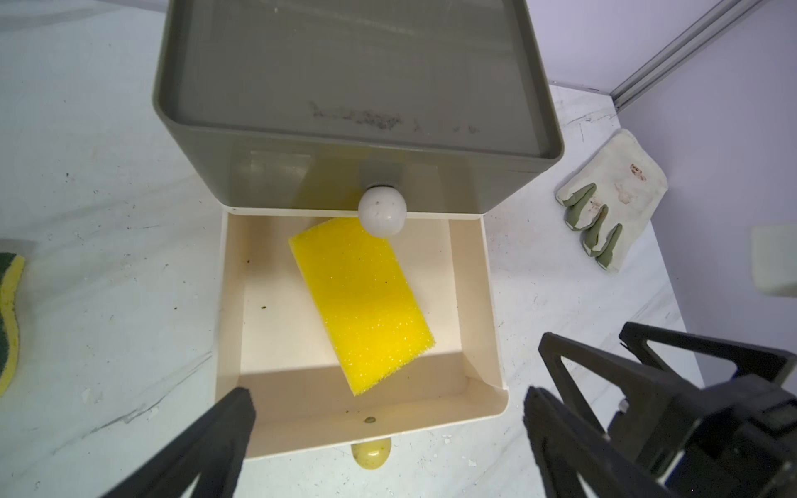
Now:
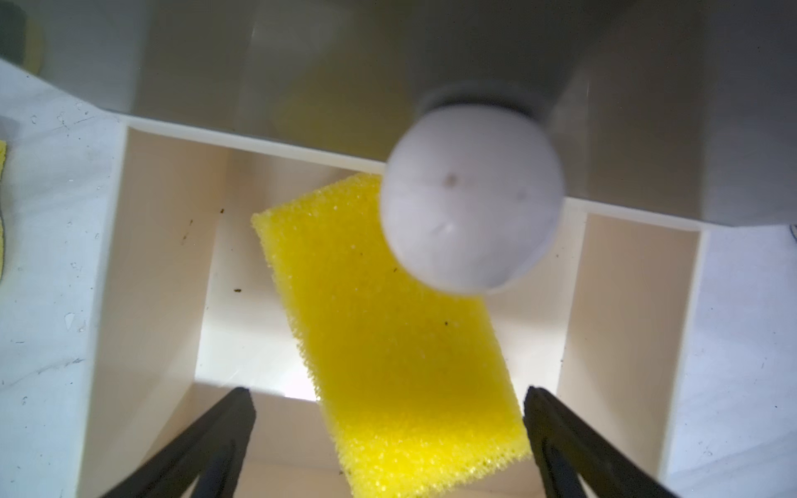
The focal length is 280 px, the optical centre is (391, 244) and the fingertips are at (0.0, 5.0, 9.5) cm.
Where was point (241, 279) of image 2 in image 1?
[264, 300]
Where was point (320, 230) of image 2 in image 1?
[321, 242]
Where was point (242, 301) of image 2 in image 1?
[267, 313]
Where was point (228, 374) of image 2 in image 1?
[264, 364]
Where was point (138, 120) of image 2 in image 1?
[235, 208]
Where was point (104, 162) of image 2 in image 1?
[117, 259]
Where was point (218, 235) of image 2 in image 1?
[246, 277]
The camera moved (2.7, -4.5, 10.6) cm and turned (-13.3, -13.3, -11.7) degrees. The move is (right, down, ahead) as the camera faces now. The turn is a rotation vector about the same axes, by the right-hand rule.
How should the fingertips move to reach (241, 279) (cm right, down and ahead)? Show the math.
In image 1: (264, 300)
Lens distortion: small
Without the rotation = (264, 300) rotated by (13.3, 13.3, 11.7) degrees = (335, 214)
Disparity in x = 335 − 241 = 94 px
Pixels from centre = 335 − 391 = -56 px
Depth = (focal length × move right − pixels from centre × move ahead) ÷ disparity = (280 × 2.7 − (-56) × 10.6) ÷ 94 = (756 − (-593.6)) ÷ 94 = 1349.6 ÷ 94 = 14.4 cm
Right of the camera = (x − centre x) × depth ÷ focal length = (241 − 391) × 14.4 ÷ 280 = -7.7 cm
Down from the camera = (y − centre y) × depth ÷ focal length = (279 − 244) × 14.4 ÷ 280 = 1.8 cm
Offset = (right, down, depth) − fingertips = (-7.7, 1.8, 14.4) − (0.0, 5.0, 9.5) = (-7.7, -3.2, 4.9) cm
If I closed now, would that point be between the fingertips? no
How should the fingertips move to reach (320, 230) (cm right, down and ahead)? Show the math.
In image 1: (321, 242)
Lens distortion: small
Without the rotation = (321, 242) rotated by (13.3, 13.3, 11.7) degrees = (395, 169)
Disparity in x = 395 − 320 = 75 px
Pixels from centre = 395 − 391 = 4 px
Depth = (focal length × move right − pixels from centre × move ahead) ÷ disparity = (280 × 2.7 − 4 × 10.6) ÷ 75 = (756 − 42.4) ÷ 75 = 713.6 ÷ 75 = 9.5 cm
Right of the camera = (x − centre x) × depth ÷ focal length = (320 − 391) × 9.5 ÷ 280 = -2.4 cm
Down from the camera = (y − centre y) × depth ÷ focal length = (230 − 244) × 9.5 ÷ 280 = -0.5 cm
Offset = (right, down, depth) − fingertips = (-2.4, -0.5, 9.5) − (0.0, 5.0, 9.5) = (-2.4, -5.5, 0.0) cm
If I closed now, would that point be between the fingertips? no
